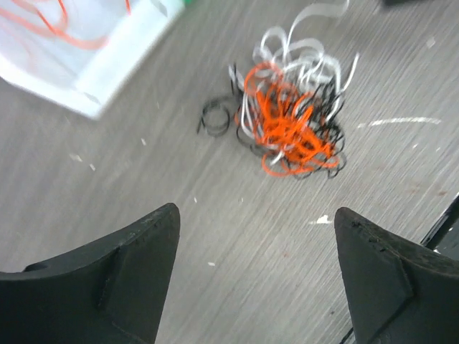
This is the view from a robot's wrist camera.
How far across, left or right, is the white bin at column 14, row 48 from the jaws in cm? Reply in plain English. Should be 17.7 centimetres to the left.
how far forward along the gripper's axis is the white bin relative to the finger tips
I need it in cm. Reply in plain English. Still 13.2 centimetres.
